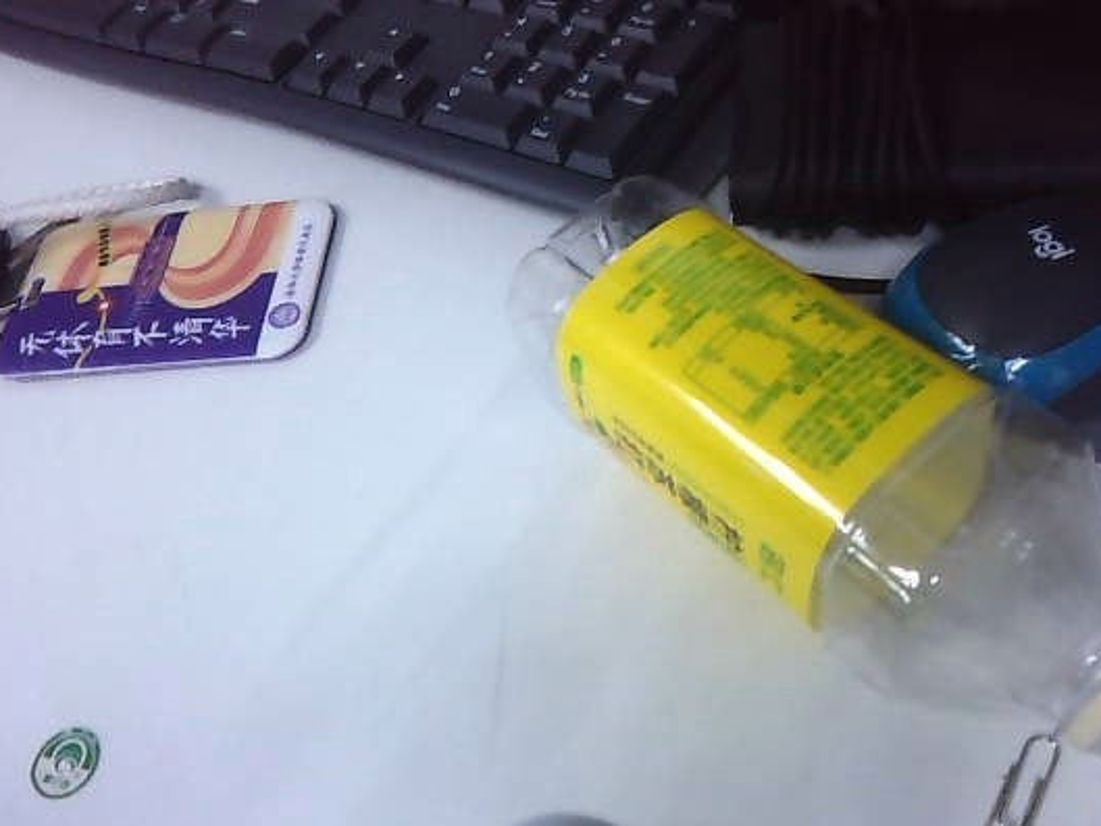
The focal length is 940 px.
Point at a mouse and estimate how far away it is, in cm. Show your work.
Position in the image: (1091, 302)
Opposite edges: (1081, 196), (1081, 417)
Apparent span = 417 − 196 = 221 px
Actual span ≈ 5.2 cm
Distance from the camera = focal length × actual span / apparent span = 940 × 5.2 / 221 = 22.1 cm
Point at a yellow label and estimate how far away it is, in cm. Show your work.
Position in the image: (752, 394)
Opposite edges: (667, 494), (824, 286)
Apparent span = √((824 − 667)² + (494 − 286)²) = 261 px
Actual span ≈ 5.8 cm
Distance from the camera = focal length × actual span / apparent span = 940 × 5.8 / 261 = 20.9 cm
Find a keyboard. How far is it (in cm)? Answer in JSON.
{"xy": [544, 102], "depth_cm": 30.0}
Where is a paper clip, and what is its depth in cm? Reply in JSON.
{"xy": [1002, 820], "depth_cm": 19.9}
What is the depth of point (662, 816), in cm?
21.2
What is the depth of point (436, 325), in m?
0.30
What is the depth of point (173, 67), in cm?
35.7
